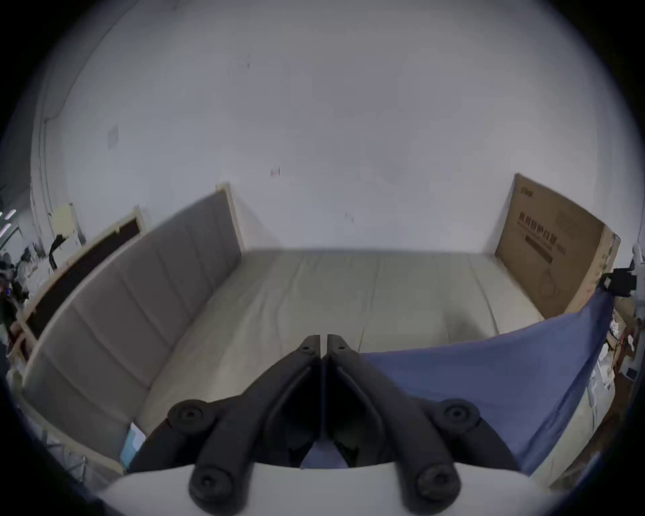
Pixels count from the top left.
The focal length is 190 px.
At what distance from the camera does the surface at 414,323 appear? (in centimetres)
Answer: 54.7 centimetres
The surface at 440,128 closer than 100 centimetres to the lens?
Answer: Yes
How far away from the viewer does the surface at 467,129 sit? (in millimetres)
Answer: 557 millimetres
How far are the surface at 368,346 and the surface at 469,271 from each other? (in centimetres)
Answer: 64.5 centimetres
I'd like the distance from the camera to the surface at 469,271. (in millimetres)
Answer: 735 millimetres
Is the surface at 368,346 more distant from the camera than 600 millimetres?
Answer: No
